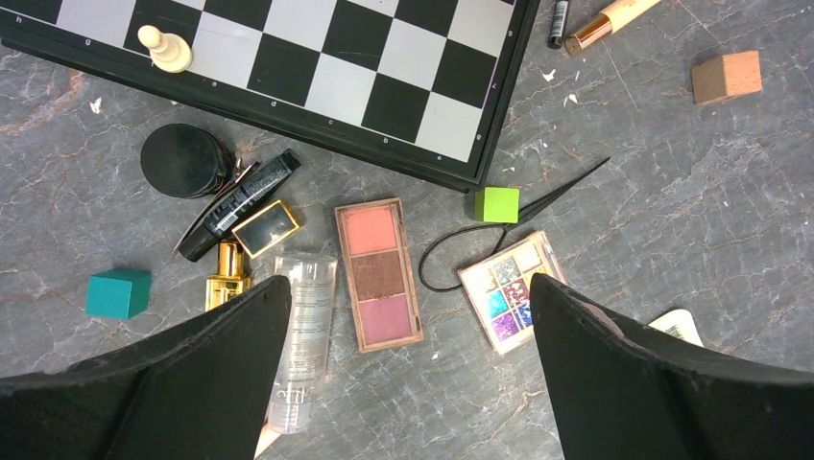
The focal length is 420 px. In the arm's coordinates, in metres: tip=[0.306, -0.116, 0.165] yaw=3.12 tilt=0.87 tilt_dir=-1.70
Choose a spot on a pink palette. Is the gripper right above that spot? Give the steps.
Pink palette: pixel (377, 272)
Going straight down, the gripper lands at: (385, 254)
Error right in the picture ≈ -0.006 m
Error up in the picture ≈ -0.013 m
Picture right, in the arm's axes = (cos(yaw), sin(yaw)) = (cos(3.12), sin(3.12)) = (-1.000, 0.022)
Picture up, in the arm's axes = (-sin(yaw), cos(yaw)) = (-0.022, -1.000)
Move = error right * picture right + error up * picture up = -0.006 * (-1.000, 0.022) + (-0.013) * (-0.022, -1.000) = (0.006, 0.013) m
New position = tip + move = (0.306, -0.116) + (0.006, 0.013) = (0.312, -0.103) m
Length of the move = sqrt(0.006^2 + 0.013^2) = 0.014 m
Lined up (within 0.02 m)? 0.014 < 0.02, so yes
